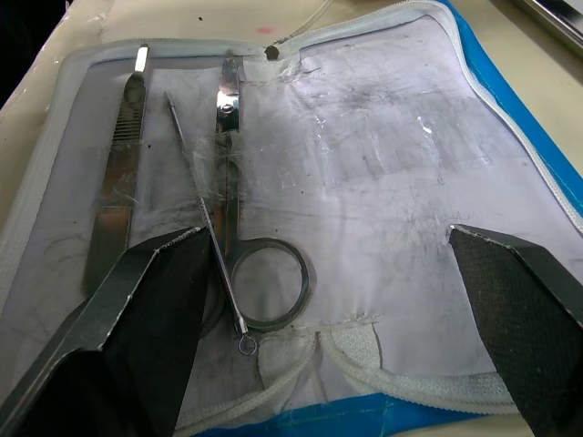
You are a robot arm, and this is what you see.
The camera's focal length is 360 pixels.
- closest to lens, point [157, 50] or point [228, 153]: Point [228, 153]
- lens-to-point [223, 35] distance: 8 inches
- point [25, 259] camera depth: 4 inches
